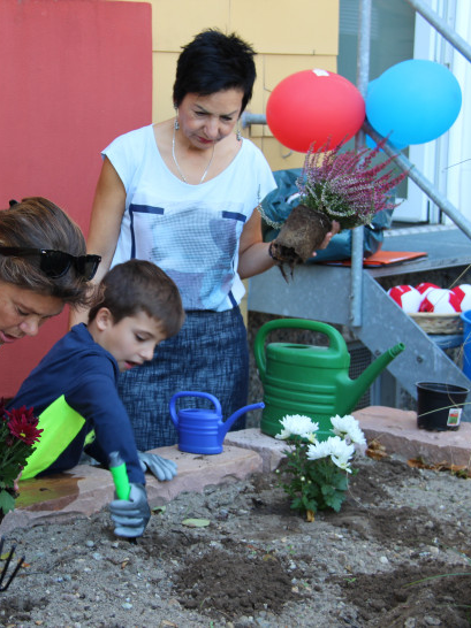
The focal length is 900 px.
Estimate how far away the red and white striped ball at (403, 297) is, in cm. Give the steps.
Edge pixels: (394, 286), (418, 312)
Physical size ≈ 17.5 cm
Size in pixels = √((418 - 394)² + (312 - 286)²) = 35 px
Depth = focal length × physical size / size in pixels = 900 × 17.5 / 35 = 450.0 cm
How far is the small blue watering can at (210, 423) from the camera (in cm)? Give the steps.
Edge pixels: (176, 393), (263, 408)
Physical size ≈ 31.3 cm
Size in pixels = √((263 - 176)² + (408 - 393)²) = 88 px
Depth = focal length × physical size / size in pixels = 900 × 31.3 / 88 = 320.1 cm
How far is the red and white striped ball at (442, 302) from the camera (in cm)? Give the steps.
Edge pixels: (418, 310), (461, 310)
Physical size ≈ 21.0 cm
Size in pixels = 461 - 418 = 43 px
Depth = focal length × physical size / size in pixels = 900 × 21.0 / 43 = 439.5 cm
